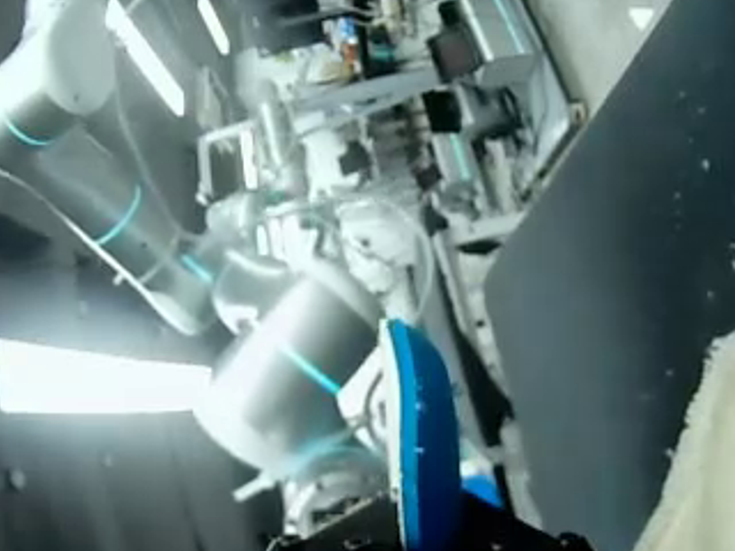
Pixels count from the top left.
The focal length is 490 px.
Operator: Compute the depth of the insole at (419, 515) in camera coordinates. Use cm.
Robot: 8.6
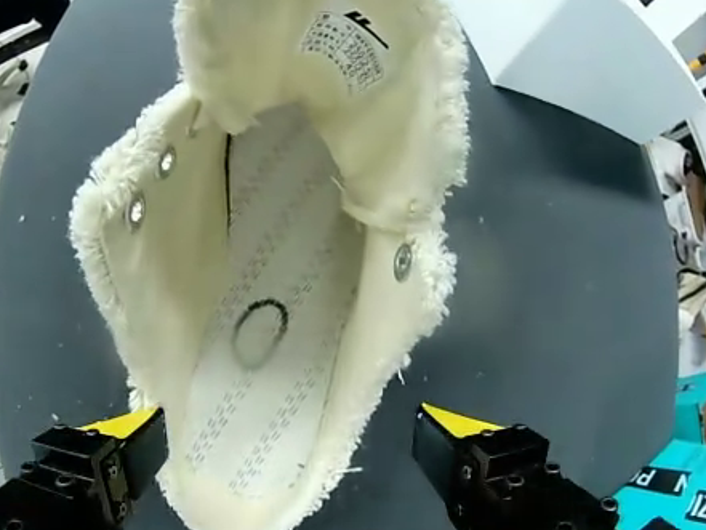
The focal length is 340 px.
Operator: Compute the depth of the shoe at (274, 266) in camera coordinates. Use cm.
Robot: 15.4
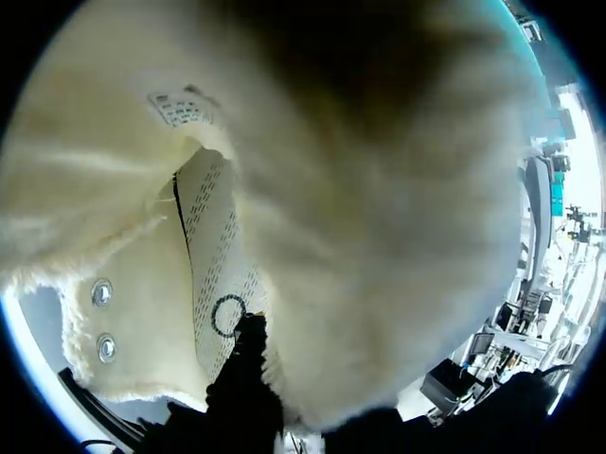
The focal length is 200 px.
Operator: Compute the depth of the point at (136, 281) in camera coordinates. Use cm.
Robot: 10.2
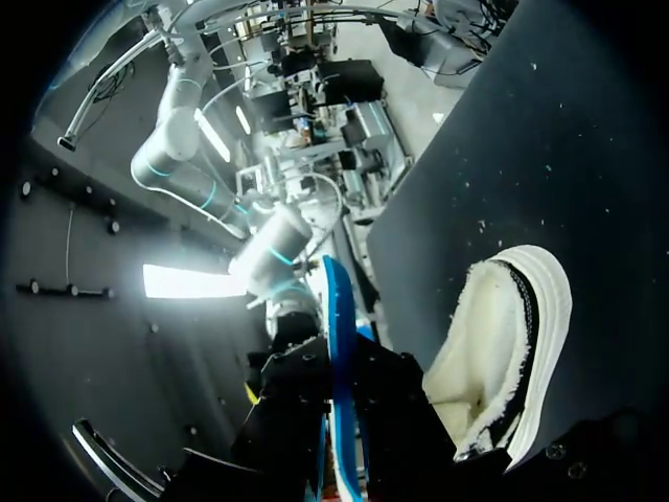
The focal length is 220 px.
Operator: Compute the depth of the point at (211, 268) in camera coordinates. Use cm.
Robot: 343.3
